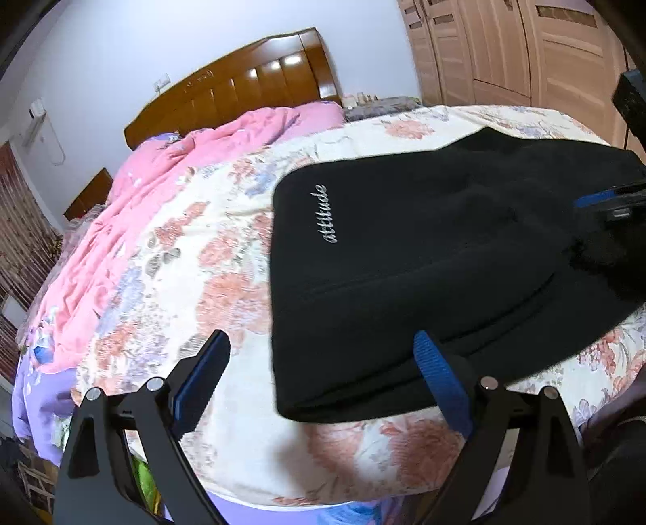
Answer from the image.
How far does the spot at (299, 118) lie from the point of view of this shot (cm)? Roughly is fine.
113
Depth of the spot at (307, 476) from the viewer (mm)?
115
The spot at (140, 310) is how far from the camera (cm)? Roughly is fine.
27
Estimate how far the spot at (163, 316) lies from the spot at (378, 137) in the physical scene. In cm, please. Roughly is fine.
43
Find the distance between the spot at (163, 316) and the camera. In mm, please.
247
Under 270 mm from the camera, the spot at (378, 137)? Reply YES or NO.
NO
